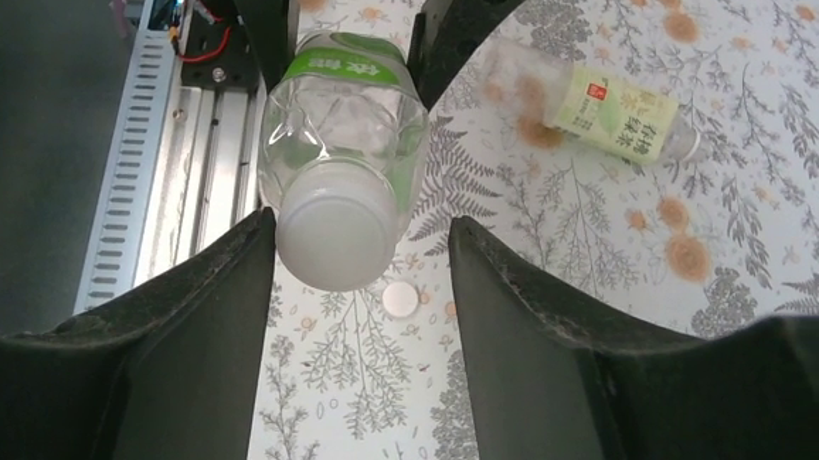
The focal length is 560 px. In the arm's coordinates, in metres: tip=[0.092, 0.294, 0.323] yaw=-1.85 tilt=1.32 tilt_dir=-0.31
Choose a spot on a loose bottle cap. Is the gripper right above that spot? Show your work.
Loose bottle cap: pixel (401, 300)
Going straight down, the gripper lands at: (361, 226)
Error right in the image ≈ 0.063 m
Error up in the image ≈ 0.040 m, ignoring height (the point only appears below the landing spot because of the viewpoint)
Image right, in the arm's axes = (cos(yaw), sin(yaw)) = (cos(-1.85), sin(-1.85)) = (-0.276, -0.961)
Image up, in the arm's axes = (-sin(yaw), cos(yaw)) = (0.961, -0.276)
Move = error right × image right + error up × image up = 0.063 × (-0.276, -0.961) + 0.040 × (0.961, -0.276) = (0.021, -0.072) m
New position = tip + move = (0.092, 0.294) + (0.021, -0.072) = (0.113, 0.222) m
Length of the move = √(0.021² + (-0.072)²) = 0.075 m
Lined up (within 0.02 m)? 0.075 ≥ 0.02, so no
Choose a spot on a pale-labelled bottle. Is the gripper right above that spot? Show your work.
Pale-labelled bottle: pixel (607, 113)
Going straight down, the gripper lands at: (361, 226)
Error right in the image ≈ 0.241 m
Error up in the image ≈ 0.198 m
Image right, in the arm's axes = (cos(yaw), sin(yaw)) = (cos(-1.85), sin(-1.85)) = (-0.276, -0.961)
Image up, in the arm's axes = (-sin(yaw), cos(yaw)) = (0.961, -0.276)
Move = error right × image right + error up × image up = 0.241 × (-0.276, -0.961) + 0.198 × (0.961, -0.276) = (0.124, -0.286) m
New position = tip + move = (0.092, 0.294) + (0.124, -0.286) = (0.216, 0.008) m
Length of the move = √(0.124² + (-0.286)²) = 0.312 m
Lined up (within 0.02 m)? 0.312 ≥ 0.02, so no
